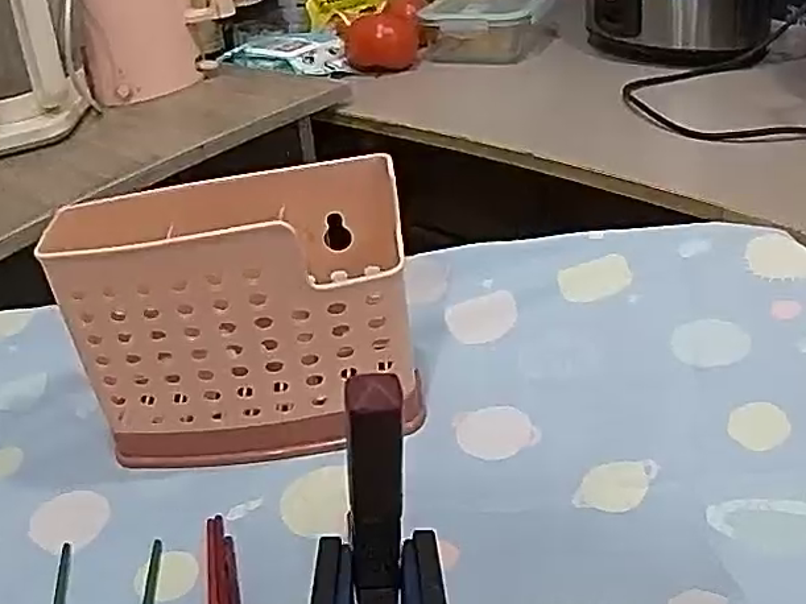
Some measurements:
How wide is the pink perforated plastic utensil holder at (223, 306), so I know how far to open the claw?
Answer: 18.0 cm.
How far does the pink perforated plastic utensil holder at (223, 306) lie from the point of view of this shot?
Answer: 40.9 cm.
